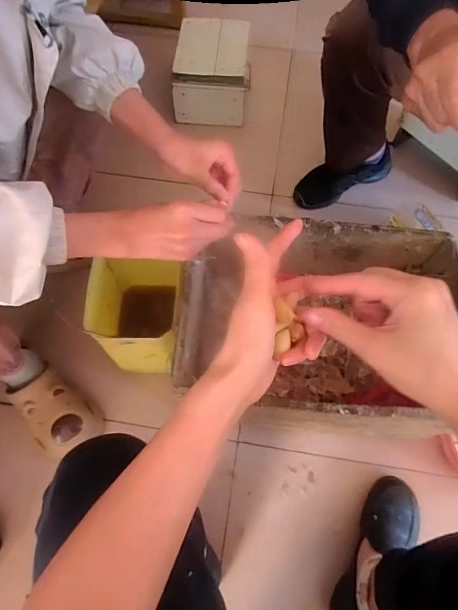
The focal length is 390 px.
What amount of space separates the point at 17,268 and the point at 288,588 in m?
0.638

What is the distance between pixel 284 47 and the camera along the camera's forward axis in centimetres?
126.7

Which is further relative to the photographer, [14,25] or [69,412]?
[69,412]

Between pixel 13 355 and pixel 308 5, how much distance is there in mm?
1461

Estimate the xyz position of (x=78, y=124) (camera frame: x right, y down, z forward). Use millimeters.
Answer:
(-215, -258, 561)

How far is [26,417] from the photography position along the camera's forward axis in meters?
0.682

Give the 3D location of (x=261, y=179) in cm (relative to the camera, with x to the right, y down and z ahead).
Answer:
(8.4, -32.8, 102.5)

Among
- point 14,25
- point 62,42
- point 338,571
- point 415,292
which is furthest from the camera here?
point 338,571

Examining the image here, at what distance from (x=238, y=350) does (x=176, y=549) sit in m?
0.137

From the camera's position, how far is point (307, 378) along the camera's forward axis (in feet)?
2.402

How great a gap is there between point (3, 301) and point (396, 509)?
65.2 cm

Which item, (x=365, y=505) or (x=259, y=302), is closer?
(x=259, y=302)

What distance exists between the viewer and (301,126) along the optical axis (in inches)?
42.94

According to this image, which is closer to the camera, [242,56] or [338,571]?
[338,571]

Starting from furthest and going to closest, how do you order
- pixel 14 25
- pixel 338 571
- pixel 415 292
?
pixel 338 571, pixel 14 25, pixel 415 292

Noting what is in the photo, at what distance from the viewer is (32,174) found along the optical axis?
65.4 centimetres

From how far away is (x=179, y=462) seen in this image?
0.253 m

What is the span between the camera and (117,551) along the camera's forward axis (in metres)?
0.232

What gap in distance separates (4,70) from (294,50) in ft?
3.839

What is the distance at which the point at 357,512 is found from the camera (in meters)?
0.679

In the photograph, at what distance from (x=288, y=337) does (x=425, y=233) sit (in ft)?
1.720

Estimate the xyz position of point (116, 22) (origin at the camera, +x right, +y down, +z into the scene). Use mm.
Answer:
(-361, -905, 1258)

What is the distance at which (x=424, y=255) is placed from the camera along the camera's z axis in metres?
0.720
